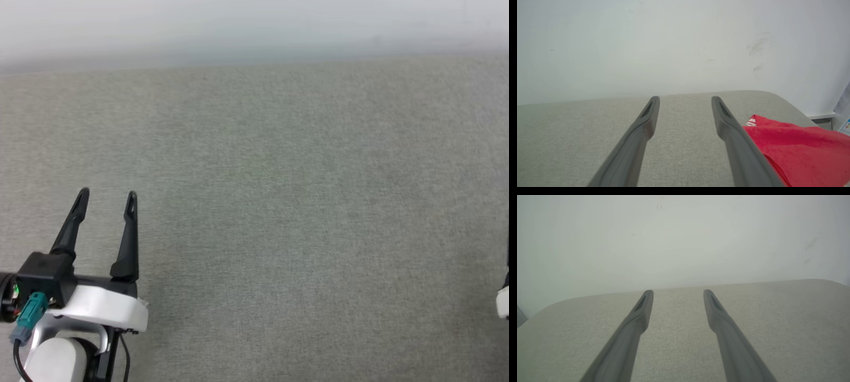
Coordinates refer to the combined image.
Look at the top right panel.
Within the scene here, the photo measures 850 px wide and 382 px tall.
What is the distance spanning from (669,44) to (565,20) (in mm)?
389

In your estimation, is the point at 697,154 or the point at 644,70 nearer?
the point at 697,154

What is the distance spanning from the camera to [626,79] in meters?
0.57

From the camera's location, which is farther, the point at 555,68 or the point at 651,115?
the point at 555,68

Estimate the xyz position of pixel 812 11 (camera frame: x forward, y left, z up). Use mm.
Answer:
(443, -473, 301)

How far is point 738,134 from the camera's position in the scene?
0.07 m

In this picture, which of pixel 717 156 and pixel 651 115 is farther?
pixel 717 156

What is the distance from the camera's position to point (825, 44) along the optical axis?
0.49 metres

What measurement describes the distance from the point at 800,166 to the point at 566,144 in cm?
41.0

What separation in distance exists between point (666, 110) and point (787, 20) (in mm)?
546

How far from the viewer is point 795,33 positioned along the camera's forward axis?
1.582 feet

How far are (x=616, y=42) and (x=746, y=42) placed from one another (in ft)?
1.65

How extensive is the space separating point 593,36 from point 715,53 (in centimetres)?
47.6

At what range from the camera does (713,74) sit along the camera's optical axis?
56.6 cm

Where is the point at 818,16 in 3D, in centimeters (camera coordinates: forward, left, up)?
(44.9, -50.5, 28.8)

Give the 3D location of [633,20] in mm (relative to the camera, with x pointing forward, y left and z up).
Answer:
(465, 180, 263)

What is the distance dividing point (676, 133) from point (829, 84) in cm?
77.4

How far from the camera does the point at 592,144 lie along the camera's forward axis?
10.16 inches

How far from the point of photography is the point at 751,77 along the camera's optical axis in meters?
0.57

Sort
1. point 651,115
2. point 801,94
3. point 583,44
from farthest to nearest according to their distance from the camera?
point 801,94, point 583,44, point 651,115

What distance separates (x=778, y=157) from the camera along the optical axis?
7.43 inches

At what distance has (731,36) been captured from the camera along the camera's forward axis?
19.43 inches

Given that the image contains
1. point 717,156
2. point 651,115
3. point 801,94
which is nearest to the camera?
point 651,115
